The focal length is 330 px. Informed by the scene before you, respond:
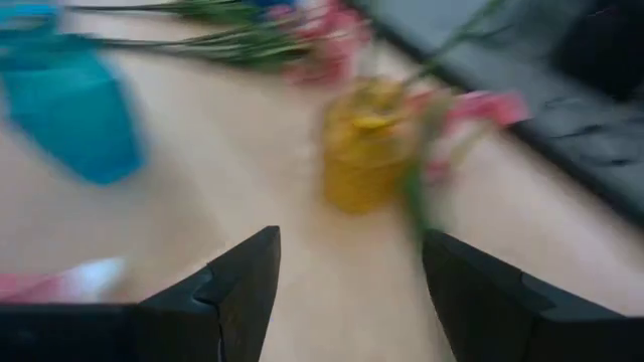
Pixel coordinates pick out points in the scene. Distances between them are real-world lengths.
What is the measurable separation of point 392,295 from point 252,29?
324 mm

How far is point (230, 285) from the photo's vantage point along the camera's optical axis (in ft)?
0.21

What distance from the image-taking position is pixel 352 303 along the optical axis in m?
0.23

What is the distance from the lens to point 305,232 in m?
0.26

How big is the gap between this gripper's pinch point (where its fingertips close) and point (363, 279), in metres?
0.14

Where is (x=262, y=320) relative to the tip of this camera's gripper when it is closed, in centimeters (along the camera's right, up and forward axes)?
(-2.6, -1.7, -2.6)

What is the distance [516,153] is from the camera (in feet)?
1.10

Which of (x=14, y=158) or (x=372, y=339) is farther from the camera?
(x=14, y=158)

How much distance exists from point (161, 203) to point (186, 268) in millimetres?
62

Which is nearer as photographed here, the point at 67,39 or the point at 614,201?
the point at 67,39

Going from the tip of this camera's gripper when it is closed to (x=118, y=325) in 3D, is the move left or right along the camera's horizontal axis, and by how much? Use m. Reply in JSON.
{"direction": "left", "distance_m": 0.032}

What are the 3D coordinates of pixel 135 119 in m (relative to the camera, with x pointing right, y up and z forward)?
(-0.135, 0.045, 0.231)

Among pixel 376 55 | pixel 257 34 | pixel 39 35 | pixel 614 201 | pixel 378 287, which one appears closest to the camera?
pixel 39 35

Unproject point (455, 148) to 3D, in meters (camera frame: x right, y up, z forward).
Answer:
(0.135, 0.035, 0.331)

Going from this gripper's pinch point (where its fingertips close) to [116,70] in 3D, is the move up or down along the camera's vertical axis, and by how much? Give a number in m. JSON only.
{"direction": "up", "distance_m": 0.091}

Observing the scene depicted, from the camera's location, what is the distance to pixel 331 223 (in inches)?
10.45

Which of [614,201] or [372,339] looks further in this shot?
[614,201]

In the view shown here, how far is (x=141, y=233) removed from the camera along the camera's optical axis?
24.4 centimetres

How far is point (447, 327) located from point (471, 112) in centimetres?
24.1

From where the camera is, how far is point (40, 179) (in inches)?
10.30

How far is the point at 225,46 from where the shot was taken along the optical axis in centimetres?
37.2

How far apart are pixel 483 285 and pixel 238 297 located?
2.09 inches

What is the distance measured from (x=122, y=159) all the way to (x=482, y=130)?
0.35 metres

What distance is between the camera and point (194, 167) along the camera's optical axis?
28.5 centimetres

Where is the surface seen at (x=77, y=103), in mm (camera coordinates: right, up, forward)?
(-151, 49, 198)

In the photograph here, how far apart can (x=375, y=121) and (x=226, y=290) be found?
0.519 ft

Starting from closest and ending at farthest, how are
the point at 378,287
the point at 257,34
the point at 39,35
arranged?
the point at 39,35
the point at 378,287
the point at 257,34
